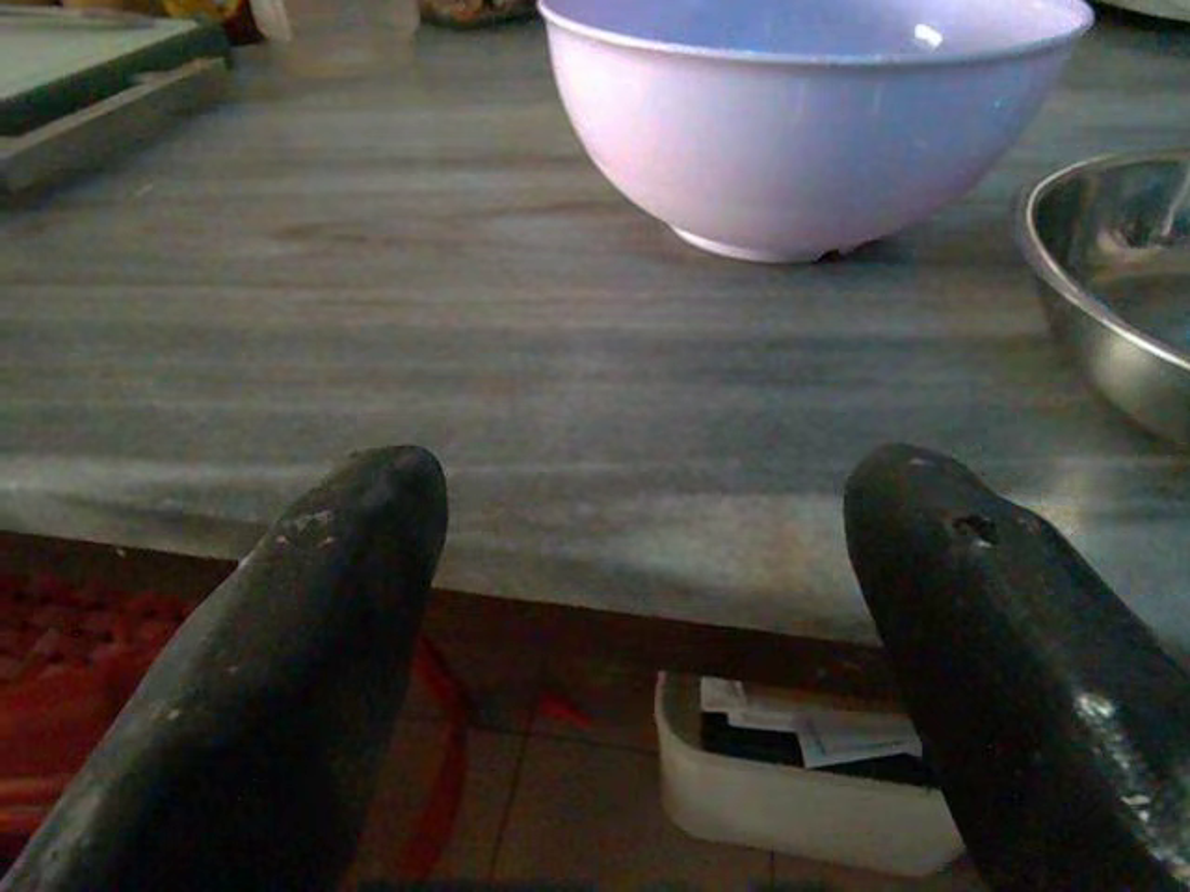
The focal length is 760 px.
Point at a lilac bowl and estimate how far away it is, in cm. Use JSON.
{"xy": [800, 112], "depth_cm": 15.9}
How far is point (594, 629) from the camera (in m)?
0.134
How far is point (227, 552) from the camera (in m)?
0.145
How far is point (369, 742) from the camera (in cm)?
7.1
